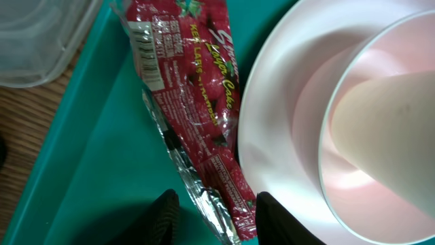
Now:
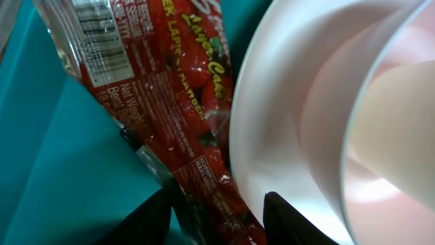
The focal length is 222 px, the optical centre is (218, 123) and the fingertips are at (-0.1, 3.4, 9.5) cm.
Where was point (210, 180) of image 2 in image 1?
[223, 173]
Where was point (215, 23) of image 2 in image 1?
[228, 50]
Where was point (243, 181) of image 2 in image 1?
[248, 167]
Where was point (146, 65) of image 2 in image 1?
[173, 80]
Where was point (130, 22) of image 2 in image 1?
[165, 46]
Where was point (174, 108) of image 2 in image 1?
[193, 115]
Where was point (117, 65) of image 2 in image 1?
[153, 78]
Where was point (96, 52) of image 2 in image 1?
[143, 65]
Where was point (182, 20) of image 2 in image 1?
[205, 47]
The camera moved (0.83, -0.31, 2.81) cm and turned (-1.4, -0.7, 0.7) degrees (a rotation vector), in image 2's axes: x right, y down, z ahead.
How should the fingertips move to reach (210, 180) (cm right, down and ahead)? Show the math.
In image 1: (223, 173)
Lens distortion: small
Without the rotation = (223, 173) rotated by (1.4, 0.7, -0.7) degrees = (226, 167)
Parallax in x = 226 - 210 = 16 px
Pixels from centre = 226 - 218 = 8 px
Depth = (focal length * move right - pixels from centre * move ahead) / parallax = (222 * 0.83 - 8 * 2.81) / 16 = (184.26 - 22.48) / 16 = 161.78 / 16 = 10.1 cm
Right of the camera = (x - centre x) * depth / focal length = (210 - 218) * 10.1 / 222 = -0.4 cm
Down from the camera = (y - centre y) * depth / focal length = (180 - 123) * 10.1 / 222 = 2.6 cm
From the fingertips = (right, down, depth) - fingertips = (-0.4, 2.6, 10.1) - (-0.1, 3.4, 9.5) = (-0.3, -0.8, 0.6) cm
Would the fingertips close on that exact spot? maybe
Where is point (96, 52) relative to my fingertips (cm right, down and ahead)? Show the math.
In image 1: (143, 65)
Lens distortion: small
Without the rotation = (143, 65) rotated by (1.4, 0.7, -0.7) degrees = (145, 60)
Parallax in x = 145 - 96 = 49 px
Pixels from centre = 145 - 218 = -73 px
Depth = (focal length * move right - pixels from centre * move ahead) / parallax = (222 * 0.83 - (-73) * 2.81) / 49 = (184.26 - (-205.13)) / 49 = 389.39 / 49 = 7.9 cm
Right of the camera = (x - centre x) * depth / focal length = (96 - 218) * 7.9 / 222 = -4.3 cm
Down from the camera = (y - centre y) * depth / focal length = (52 - 123) * 7.9 / 222 = -2.5 cm
From the fingertips = (right, down, depth) - fingertips = (-4.3, -2.5, 7.9) - (-0.1, 3.4, 9.5) = (-4.2, -5.9, -1.6) cm
Would the fingertips close on that exact spot? no
